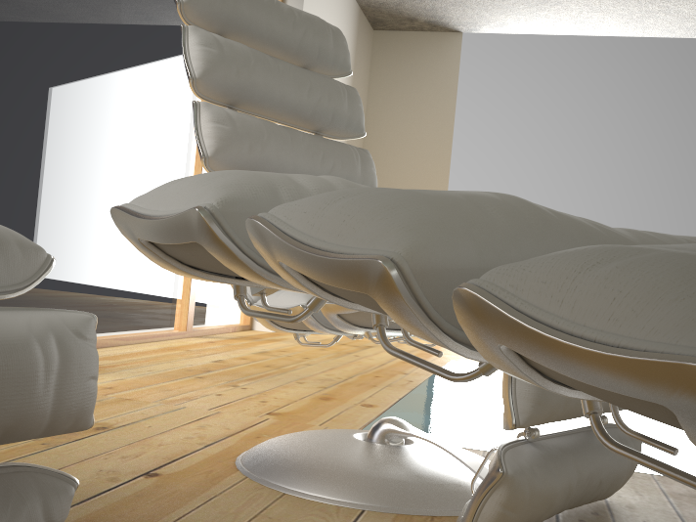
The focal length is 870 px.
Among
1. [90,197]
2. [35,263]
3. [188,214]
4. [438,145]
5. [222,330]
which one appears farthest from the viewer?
[438,145]

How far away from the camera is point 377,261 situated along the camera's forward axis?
16.1 inches

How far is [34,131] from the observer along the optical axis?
2824 millimetres

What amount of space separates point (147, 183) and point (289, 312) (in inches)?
124

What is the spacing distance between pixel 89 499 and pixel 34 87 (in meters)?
1.90

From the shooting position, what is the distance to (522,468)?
1229mm

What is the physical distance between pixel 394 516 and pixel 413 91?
611 cm

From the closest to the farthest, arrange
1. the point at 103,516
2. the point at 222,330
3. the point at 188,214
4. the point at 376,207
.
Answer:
the point at 376,207 → the point at 188,214 → the point at 103,516 → the point at 222,330

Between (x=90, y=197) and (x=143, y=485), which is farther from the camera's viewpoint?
(x=90, y=197)

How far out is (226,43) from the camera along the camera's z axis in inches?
66.5

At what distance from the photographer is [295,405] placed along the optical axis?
7.84 ft

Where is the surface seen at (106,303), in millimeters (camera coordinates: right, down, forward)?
(-962, 169, 3410)

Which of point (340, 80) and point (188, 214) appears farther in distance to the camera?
point (340, 80)

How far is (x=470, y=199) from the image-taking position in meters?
0.49

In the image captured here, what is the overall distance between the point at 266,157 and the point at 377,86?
570cm

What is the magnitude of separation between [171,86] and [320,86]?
2.10 m

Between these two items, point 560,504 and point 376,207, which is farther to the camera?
point 560,504

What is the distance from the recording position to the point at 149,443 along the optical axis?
170cm

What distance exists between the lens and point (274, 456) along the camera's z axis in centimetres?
154

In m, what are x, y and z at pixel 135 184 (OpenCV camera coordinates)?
(-0.88, -0.32, 3.57)

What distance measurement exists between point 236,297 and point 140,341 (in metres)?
3.15

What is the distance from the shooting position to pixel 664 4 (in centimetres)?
605

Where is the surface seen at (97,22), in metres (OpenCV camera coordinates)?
(-0.92, -0.87, 3.16)
